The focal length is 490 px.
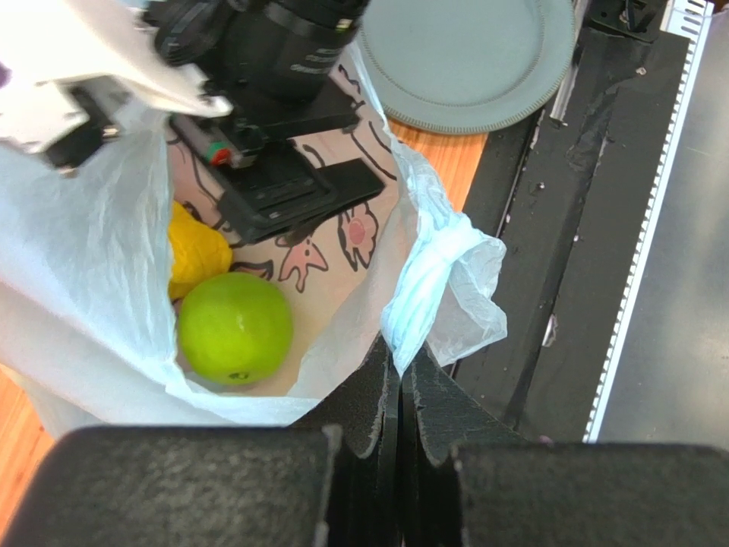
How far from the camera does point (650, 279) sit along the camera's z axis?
41.0 centimetres

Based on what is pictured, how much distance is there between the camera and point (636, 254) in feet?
1.353

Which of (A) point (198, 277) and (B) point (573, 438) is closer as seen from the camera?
(A) point (198, 277)

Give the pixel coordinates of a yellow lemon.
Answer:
[194,251]

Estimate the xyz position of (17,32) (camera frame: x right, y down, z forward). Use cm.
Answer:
(-10.0, -7.0, 15.1)

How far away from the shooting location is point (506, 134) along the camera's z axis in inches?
17.20

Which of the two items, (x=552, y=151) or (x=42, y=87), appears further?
(x=552, y=151)

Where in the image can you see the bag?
[438,274]

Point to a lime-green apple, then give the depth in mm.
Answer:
(235,327), 337 mm

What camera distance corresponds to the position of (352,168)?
258mm

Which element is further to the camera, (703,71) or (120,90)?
(703,71)

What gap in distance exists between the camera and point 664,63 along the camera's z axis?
17.33 inches

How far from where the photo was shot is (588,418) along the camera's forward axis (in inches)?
15.37

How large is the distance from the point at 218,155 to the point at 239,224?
27mm

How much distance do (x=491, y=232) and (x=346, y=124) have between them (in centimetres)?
21.7

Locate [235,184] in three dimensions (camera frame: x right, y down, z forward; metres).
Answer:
(-0.049, -0.034, 0.195)

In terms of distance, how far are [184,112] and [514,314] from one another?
12.01 inches

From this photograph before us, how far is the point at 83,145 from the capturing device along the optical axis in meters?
0.171

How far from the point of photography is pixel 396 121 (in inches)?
17.09

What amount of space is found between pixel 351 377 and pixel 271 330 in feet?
0.822
